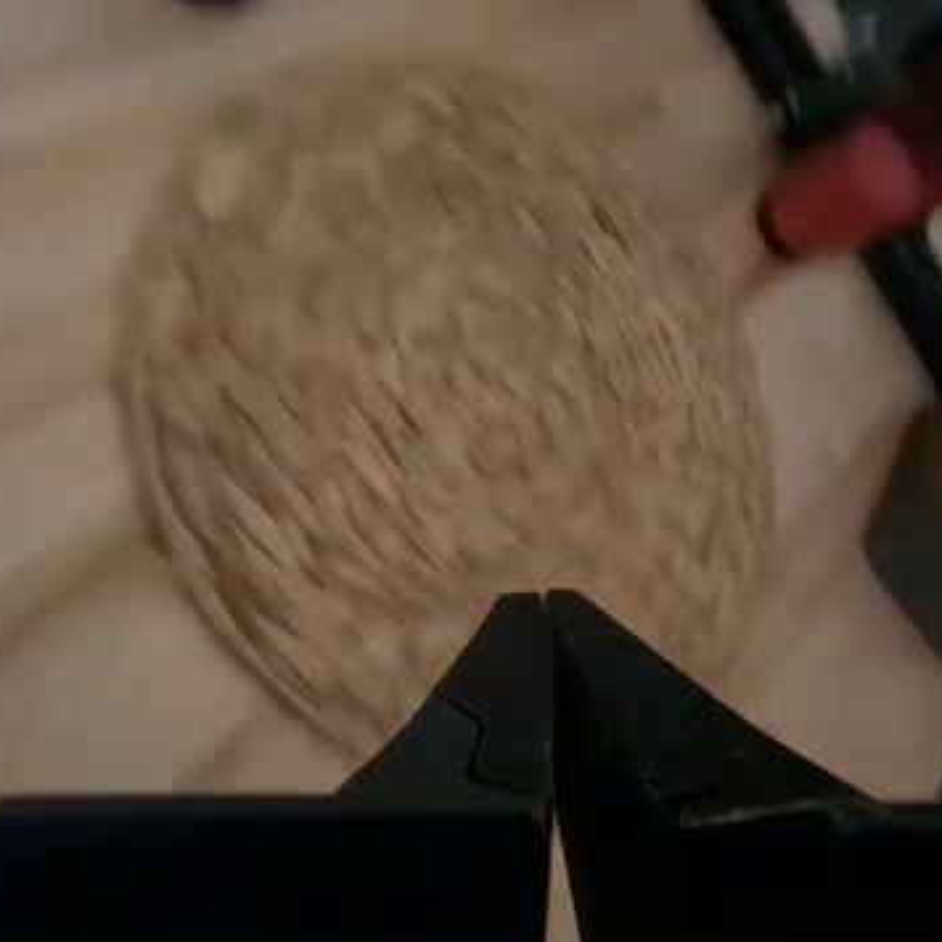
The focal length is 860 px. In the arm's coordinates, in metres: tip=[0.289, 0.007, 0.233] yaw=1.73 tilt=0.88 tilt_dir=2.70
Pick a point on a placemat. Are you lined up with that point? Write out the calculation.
Placemat: pixel (445, 398)
Going straight down, the gripper lands at: (112, 732)
Error right in the picture ~ 0.123 m
Error up in the picture ~ 0.153 m
Picture right, in the arm's axes = (cos(yaw), sin(yaw)) = (cos(1.73), sin(1.73)) = (-0.159, 0.987)
Picture up, in the arm's axes = (-sin(yaw), cos(yaw)) = (-0.987, -0.159)
Move = error right * picture right + error up * picture up = 0.123 * (-0.159, 0.987) + 0.153 * (-0.987, -0.159) = (-0.171, 0.097) m
New position = tip + move = (0.289, 0.007) + (-0.171, 0.097) = (0.118, 0.104) m
Distance to move = sqrt((-0.171)**2 + 0.097**2) = 0.197 m
Lined up (within 0.02 m)? 0.197 >= 0.02, so no
